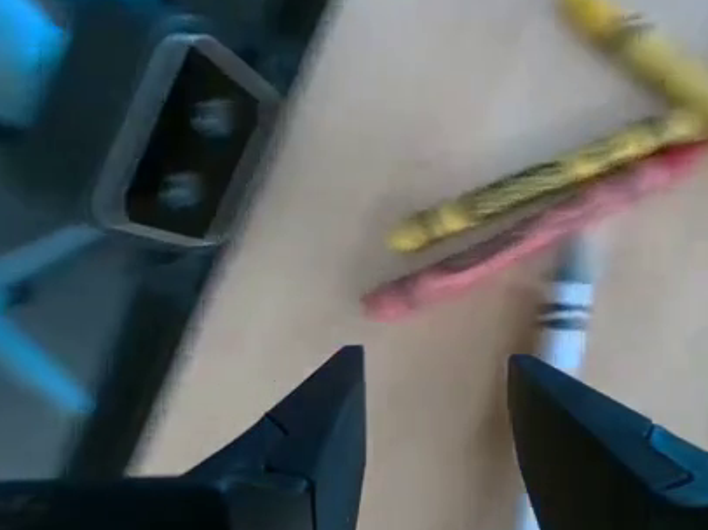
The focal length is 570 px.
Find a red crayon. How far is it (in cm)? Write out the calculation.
Location: (605, 196)
Opposite edges: (369, 315), (705, 148)
Size in the image = sqrt((705 - 369)^2 + (315 - 148)^2) = 375 px
Physical size: about 9.6 cm
Distance = focal length * physical size / size in the image = 570 * 9.6 / 375 = 14.6 cm
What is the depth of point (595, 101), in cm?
14.8
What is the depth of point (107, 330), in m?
0.167
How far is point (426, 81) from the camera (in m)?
0.155
